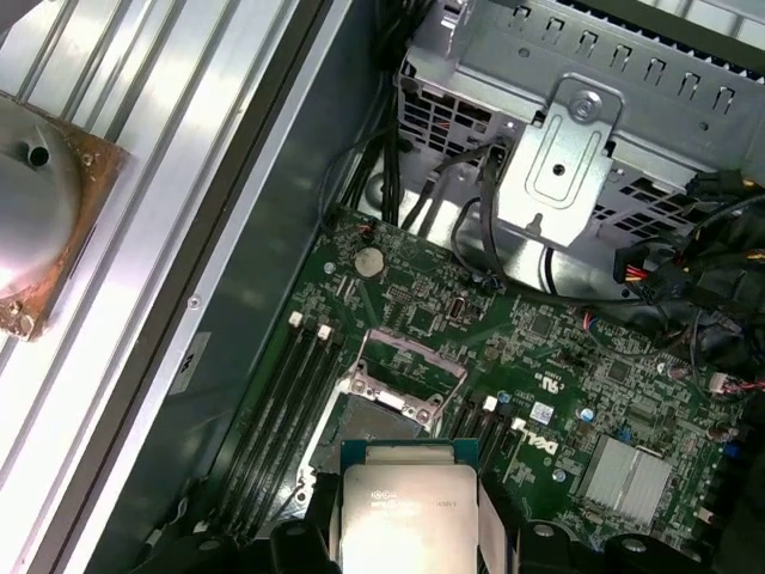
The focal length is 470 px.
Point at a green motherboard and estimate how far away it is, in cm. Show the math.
Pixel: (580, 403)
Edges: (262, 358), (686, 539)
Size in pixels = √((686 - 262)² + (539 - 358)²) = 461 px
Physical size ≈ 30.1 cm
Depth = focal length × physical size / size in pixels = 470 × 30.1 / 461 = 30.7 cm
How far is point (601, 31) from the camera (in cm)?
24.5
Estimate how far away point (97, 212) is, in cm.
34.9
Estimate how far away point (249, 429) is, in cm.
31.4
